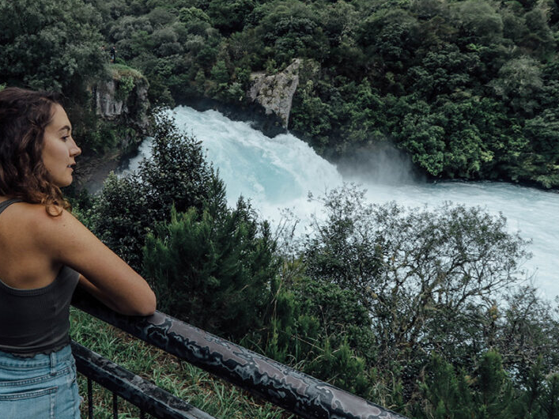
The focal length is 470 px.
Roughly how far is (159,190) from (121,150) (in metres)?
14.1

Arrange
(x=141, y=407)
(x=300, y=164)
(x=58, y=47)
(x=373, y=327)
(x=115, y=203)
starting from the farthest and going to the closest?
(x=300, y=164) > (x=58, y=47) > (x=373, y=327) > (x=115, y=203) > (x=141, y=407)

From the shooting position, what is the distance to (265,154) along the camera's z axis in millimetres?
24677

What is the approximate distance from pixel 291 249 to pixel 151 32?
2861 centimetres

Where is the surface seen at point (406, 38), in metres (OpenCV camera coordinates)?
(7.36, -10.10, 28.93)

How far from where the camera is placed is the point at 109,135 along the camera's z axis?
20087 millimetres

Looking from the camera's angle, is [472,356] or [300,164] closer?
[472,356]

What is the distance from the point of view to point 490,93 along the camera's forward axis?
27780 mm

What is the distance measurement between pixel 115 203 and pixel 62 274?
842 centimetres

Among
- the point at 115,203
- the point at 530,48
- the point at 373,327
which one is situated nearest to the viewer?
the point at 115,203

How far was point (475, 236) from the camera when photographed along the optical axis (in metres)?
12.4

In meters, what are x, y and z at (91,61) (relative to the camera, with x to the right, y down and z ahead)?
(-7.21, -5.68, 17.22)

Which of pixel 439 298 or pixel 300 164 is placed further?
pixel 300 164

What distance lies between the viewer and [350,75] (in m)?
29.3

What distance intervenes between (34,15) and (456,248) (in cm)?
1581

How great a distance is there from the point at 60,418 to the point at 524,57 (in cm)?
3125

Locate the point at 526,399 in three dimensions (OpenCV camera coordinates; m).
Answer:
(2.61, 2.04, 5.35)

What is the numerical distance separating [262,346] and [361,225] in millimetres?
8427

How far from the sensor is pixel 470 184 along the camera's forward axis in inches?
1045

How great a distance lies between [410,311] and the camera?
1114cm

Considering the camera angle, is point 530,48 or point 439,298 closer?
point 439,298

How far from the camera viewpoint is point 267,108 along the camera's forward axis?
89.3 feet

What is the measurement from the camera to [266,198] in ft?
71.0
